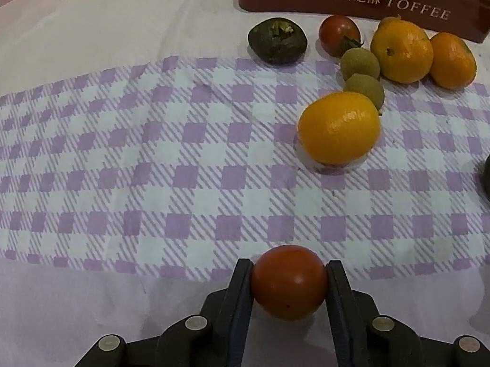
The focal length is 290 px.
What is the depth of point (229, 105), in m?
0.158
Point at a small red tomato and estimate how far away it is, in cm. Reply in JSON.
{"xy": [289, 281], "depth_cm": 9.9}
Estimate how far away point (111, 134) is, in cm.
15.0
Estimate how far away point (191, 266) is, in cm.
12.9
